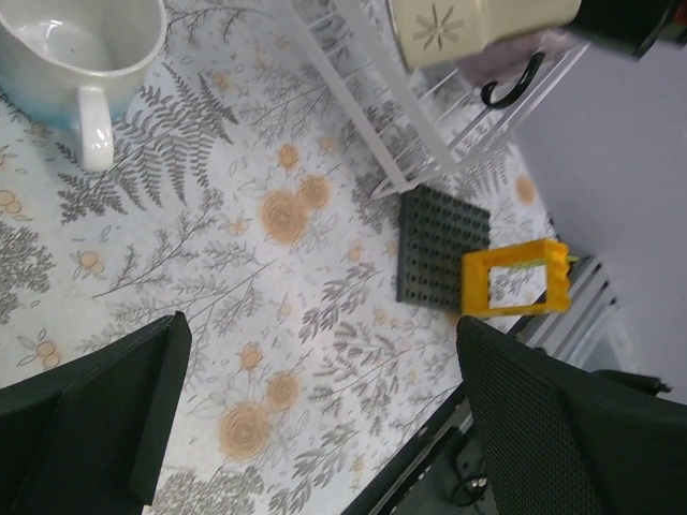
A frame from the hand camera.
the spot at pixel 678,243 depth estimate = 62.0 cm.
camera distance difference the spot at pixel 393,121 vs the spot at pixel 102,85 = 24.3 cm.
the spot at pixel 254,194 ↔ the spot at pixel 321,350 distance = 14.1 cm.
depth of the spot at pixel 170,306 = 32.1 cm.
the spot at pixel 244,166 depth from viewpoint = 37.4 cm.
